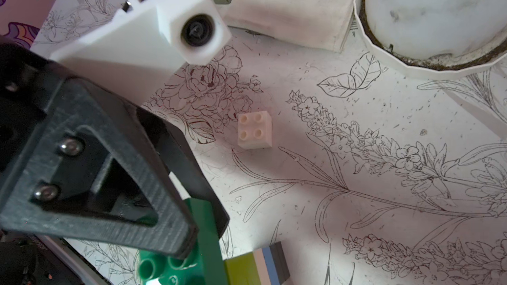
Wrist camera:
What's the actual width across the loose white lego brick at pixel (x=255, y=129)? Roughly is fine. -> Maybe 4 centimeters.
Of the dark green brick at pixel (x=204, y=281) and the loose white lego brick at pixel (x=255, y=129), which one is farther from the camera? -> The loose white lego brick is the farther one.
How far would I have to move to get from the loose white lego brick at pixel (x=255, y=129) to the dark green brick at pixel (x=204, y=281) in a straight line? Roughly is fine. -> ~16 centimeters
